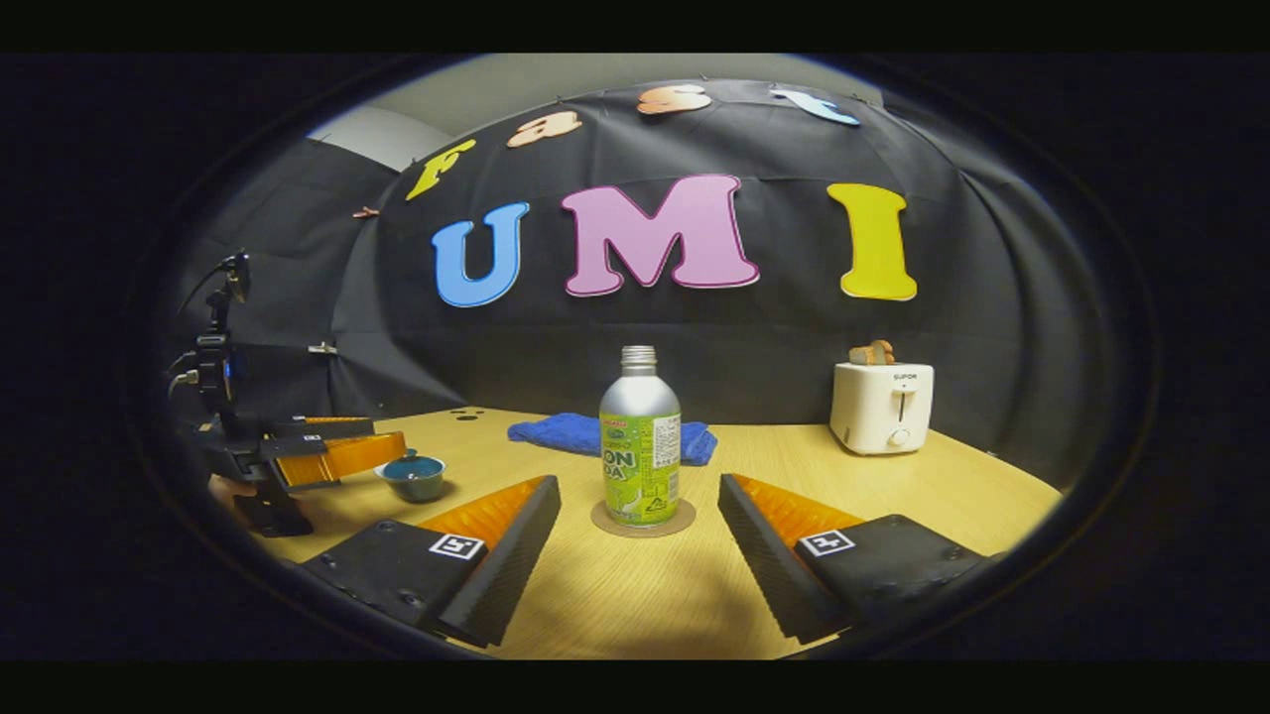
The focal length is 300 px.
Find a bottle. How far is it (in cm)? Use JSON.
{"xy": [641, 403], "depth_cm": 21.3}
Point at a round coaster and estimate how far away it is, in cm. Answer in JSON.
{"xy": [686, 514], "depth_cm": 25.4}
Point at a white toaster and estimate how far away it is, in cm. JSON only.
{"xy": [879, 417], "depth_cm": 32.5}
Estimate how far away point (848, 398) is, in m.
0.398
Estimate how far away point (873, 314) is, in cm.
42.8
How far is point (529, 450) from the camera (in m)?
0.441
